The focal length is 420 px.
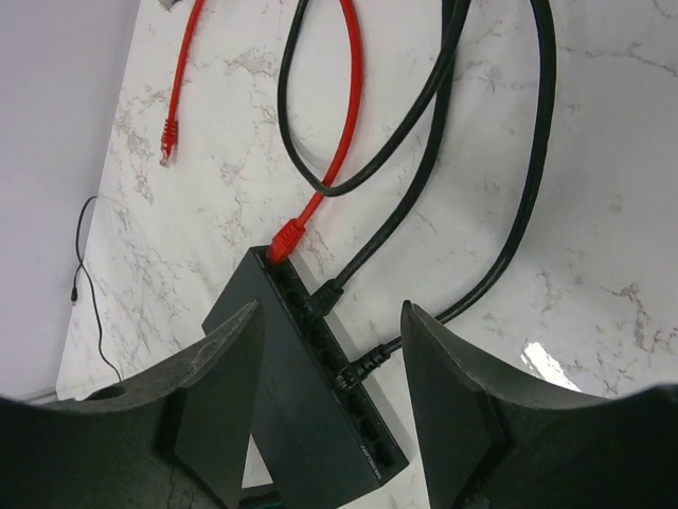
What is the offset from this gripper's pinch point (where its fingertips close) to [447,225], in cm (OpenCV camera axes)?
(5.4, -3.5, 4.6)

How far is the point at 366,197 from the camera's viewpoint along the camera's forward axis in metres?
0.23

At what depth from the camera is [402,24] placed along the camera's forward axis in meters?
0.20

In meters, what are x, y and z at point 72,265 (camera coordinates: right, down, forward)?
(-0.422, 0.016, 0.654)

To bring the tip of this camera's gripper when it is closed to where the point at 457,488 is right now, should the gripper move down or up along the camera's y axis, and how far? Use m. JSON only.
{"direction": "down", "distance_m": 0.026}

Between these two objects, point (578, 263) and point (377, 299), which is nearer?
point (578, 263)

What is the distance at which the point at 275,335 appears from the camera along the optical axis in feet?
0.84

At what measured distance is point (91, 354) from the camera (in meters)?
0.67

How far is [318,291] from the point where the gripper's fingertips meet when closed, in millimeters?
98

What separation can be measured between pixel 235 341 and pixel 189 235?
29.6cm

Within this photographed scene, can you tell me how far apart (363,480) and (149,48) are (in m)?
0.41

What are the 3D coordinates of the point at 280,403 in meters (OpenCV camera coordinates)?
(-0.036, 0.094, 0.263)

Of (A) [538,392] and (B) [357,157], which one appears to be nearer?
(A) [538,392]

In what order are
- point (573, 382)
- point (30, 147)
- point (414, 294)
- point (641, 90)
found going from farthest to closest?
point (30, 147) > point (414, 294) > point (573, 382) > point (641, 90)

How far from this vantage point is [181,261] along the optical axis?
396mm

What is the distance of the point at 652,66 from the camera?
0.14 meters

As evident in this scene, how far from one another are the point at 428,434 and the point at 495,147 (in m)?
0.12

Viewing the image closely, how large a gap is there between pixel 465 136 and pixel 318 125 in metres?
0.10

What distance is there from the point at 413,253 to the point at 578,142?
0.285 ft

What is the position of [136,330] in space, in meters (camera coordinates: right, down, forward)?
(-0.248, 0.092, 0.508)

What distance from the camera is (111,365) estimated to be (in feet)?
1.95

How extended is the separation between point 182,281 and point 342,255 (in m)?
0.22

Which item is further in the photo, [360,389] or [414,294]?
[360,389]

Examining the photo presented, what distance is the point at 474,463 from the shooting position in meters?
0.07

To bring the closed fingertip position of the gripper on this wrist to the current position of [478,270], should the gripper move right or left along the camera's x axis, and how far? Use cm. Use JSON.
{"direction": "right", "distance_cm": 6.5}

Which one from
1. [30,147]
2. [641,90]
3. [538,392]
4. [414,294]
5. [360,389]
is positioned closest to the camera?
[538,392]

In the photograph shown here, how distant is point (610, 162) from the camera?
14.6cm
